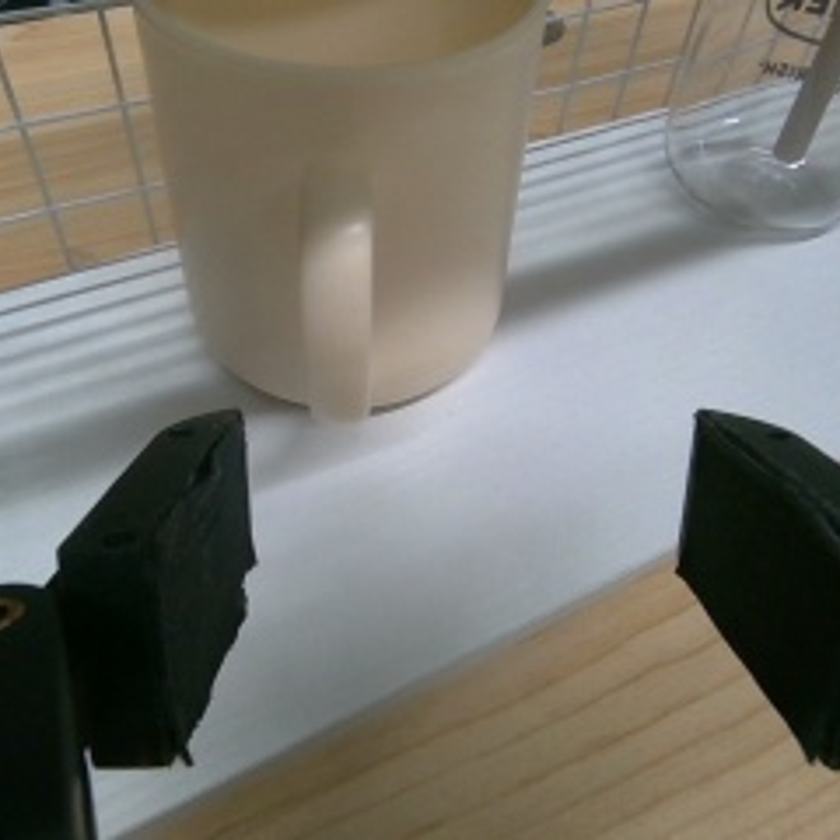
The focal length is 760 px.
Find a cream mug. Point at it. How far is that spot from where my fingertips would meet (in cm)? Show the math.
Where the fingertips would meet: at (457, 470), depth ≈ 11.4 cm
Cream mug: at (341, 187), depth ≈ 12.0 cm
Ahead = object depth − fingertip depth = 12.0 − 11.4 = 0.6 cm
Right of the fingertips ≈ -1.8 cm
Down from the fingertips ≈ -4.4 cm
Distance = √(ahead² + right² + down²) = √(0.6² + (-1.8)² + (-4.4)²) = 4.8 cm
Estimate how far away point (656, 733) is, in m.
0.166
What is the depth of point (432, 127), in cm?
13.5
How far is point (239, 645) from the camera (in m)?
0.158
